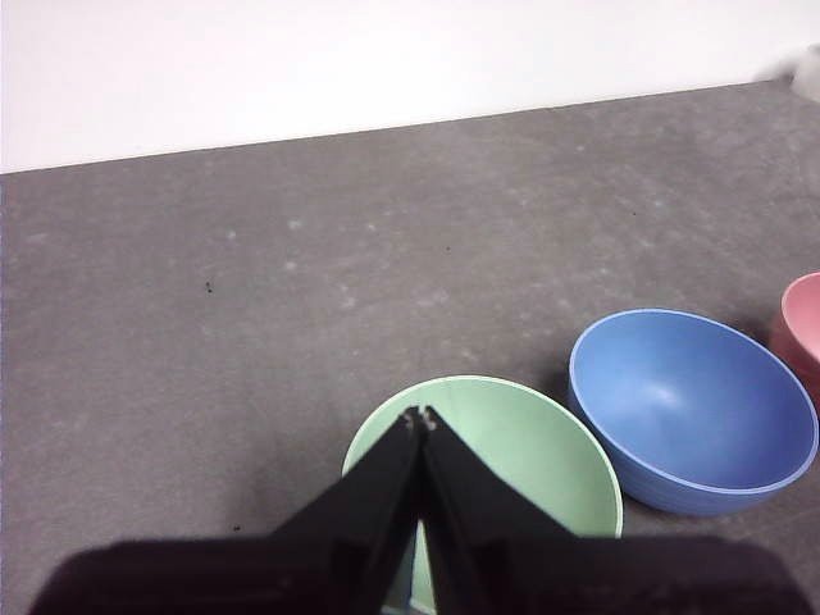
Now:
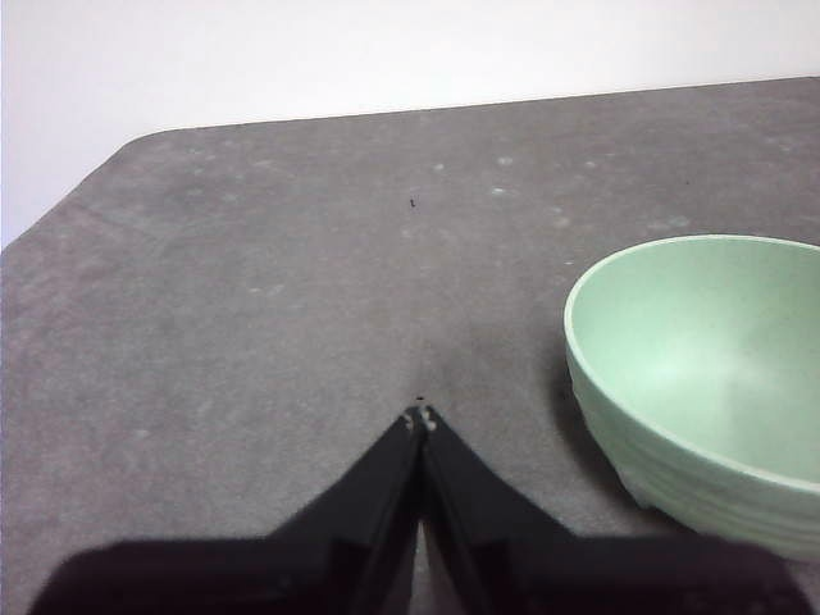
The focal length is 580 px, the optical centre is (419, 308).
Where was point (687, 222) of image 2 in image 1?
[447, 296]
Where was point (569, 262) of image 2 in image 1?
[355, 352]
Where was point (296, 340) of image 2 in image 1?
[113, 481]
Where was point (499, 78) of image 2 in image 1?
[281, 117]
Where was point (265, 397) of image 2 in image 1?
hidden
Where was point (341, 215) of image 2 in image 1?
[137, 310]
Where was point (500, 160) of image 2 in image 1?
[290, 224]
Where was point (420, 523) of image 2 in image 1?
on the gripper
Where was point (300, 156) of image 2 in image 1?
[79, 225]
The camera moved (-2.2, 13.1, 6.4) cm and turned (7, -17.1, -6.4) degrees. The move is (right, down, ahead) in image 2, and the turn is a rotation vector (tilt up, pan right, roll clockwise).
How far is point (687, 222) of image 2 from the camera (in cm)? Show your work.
Match in image 1: (447, 296)
Lens distortion: small
Corrected for the turn = (447, 296) rotated by (-7, 17.1, 6.4) degrees = (626, 383)
Parallax in y = 383 − 222 = 161 px
Pixels from centre = 383 − 308 = 75 px
Depth = (focal length × move down − pixels from centre × move ahead) / parallax = (580 × 13.1 − 75 × 6.4) / 161 = (7598 − 480) / 161 = 7118 / 161 = 44.2 cm
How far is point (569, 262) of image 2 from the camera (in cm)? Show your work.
Match in image 1: (355, 352)
Lens distortion: small
Corrected for the turn = (355, 352) rotated by (-7, 17.1, 6.4) degrees = (521, 428)
Parallax in y = 428 − 262 = 166 px
Pixels from centre = 428 − 308 = 120 px
Depth = (focal length × move down − pixels from centre × move ahead) / parallax = (580 × 13.1 − 120 × 6.4) / 166 = (7598 − 768) / 166 = 6830 / 166 = 41.1 cm
